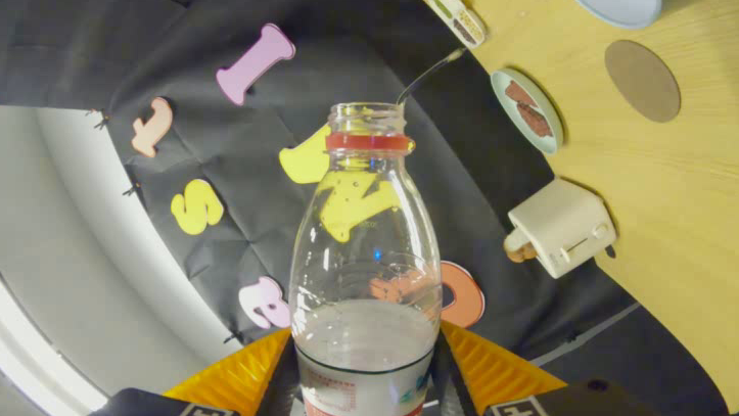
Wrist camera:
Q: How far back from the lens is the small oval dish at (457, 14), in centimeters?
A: 47.9 cm
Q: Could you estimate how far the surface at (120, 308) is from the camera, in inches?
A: 46.8 in
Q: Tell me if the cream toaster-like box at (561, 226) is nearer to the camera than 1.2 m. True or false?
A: true
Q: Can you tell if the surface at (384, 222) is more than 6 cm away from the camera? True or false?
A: true
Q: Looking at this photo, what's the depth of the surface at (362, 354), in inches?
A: 4.1 in
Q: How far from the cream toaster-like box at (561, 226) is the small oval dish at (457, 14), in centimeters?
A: 45.8 cm
